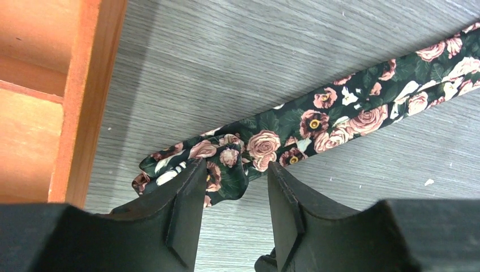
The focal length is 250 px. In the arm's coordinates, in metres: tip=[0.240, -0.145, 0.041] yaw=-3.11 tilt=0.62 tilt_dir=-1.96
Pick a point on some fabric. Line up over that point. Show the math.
Fabric: at (384, 93)
Going straight down, the gripper lands at: (235, 166)
Offset right in the image ≈ 0.117 m
Offset up in the image ≈ 0.038 m
Image right, in the arm's axes = (cos(yaw), sin(yaw)) = (cos(-3.11), sin(-3.11)) = (-1.000, -0.032)
Image up, in the arm's axes = (-sin(yaw), cos(yaw)) = (0.032, -1.000)
Move = offset right * image right + offset up * image up = 0.117 * (-1.000, -0.032) + 0.038 * (0.032, -1.000) = (-0.116, -0.042) m
New position = tip + move = (0.240, -0.145) + (-0.116, -0.042) = (0.124, -0.187) m
Distance to move = sqrt((-0.116)^2 + (-0.042)^2) = 0.123 m
Lined up before moving (within 0.02 m)? 0.123 >= 0.02, so no
